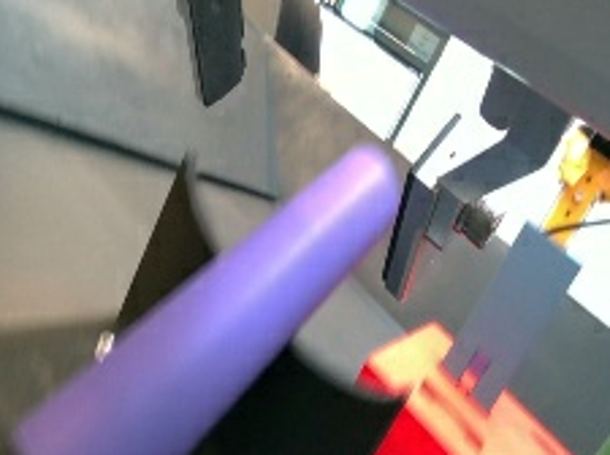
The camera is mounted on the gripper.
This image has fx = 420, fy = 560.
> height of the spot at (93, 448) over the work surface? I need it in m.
0.034
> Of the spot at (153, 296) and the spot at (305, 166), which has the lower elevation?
spot at (153, 296)
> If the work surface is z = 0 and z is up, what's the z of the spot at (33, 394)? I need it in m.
0.000
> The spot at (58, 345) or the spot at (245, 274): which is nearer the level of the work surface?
spot at (58, 345)
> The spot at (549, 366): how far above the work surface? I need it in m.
0.073
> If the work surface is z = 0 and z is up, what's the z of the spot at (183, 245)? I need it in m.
0.045
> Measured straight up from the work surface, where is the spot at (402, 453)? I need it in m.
0.025
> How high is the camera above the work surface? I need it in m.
0.108
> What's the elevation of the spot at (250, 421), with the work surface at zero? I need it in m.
0.022
